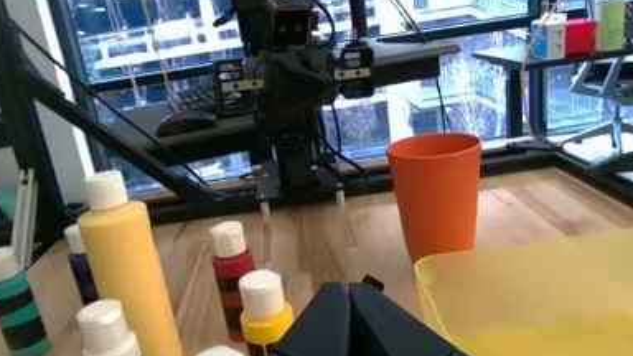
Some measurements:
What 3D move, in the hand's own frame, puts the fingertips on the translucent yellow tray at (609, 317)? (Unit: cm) 22.2 to the right / 16.3 down / 25.5 forward
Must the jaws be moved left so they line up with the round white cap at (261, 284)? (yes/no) yes
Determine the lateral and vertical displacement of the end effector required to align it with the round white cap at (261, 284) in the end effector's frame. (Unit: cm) 3.7 to the left / 10.2 down
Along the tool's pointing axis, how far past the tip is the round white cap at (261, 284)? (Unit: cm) 19.6
